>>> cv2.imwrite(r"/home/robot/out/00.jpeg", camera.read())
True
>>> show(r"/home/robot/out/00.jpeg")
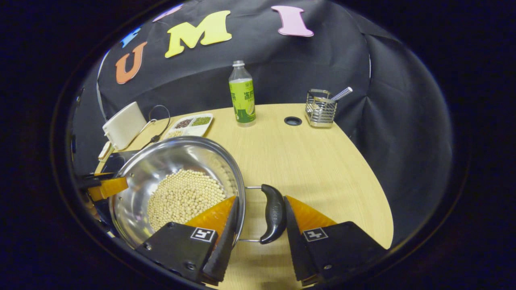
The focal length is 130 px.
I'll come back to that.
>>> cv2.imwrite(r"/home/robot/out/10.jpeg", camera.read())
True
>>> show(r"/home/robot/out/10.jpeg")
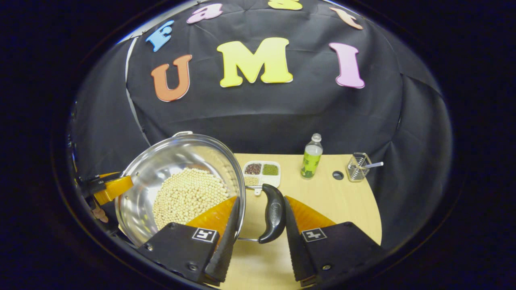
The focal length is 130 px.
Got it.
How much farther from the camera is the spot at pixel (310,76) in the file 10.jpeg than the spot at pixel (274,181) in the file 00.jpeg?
263 mm
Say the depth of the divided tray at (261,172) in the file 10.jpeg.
526 mm
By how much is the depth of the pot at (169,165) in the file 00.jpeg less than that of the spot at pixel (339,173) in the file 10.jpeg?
272 mm
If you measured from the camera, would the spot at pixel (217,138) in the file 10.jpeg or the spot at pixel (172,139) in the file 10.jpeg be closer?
the spot at pixel (172,139) in the file 10.jpeg
